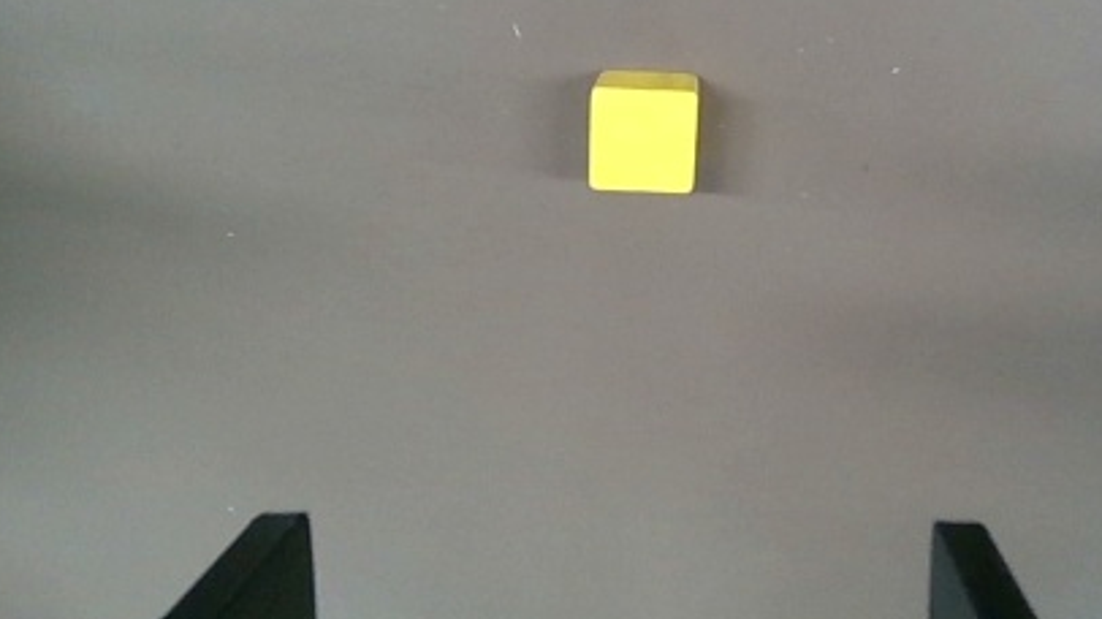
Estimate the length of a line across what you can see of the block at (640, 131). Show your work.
Actual size ≈ 5.2 cm
Endpoints: (586, 129), (697, 134)
Size in the image = √((697 - 586)² + (134 - 129)²) = 111 px
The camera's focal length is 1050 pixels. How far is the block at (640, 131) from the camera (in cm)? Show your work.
Distance from the camera = focal length × actual size / size in the image = 1050 × 5.2 / 111 = 49.2 cm
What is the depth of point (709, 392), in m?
0.581
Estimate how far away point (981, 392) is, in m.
0.575
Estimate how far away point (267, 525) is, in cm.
14.7
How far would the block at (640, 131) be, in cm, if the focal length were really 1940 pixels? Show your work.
Distance from the camera = focal length × actual size / size in the image = 1940 × 5.2 / 111 = 90.9 cm
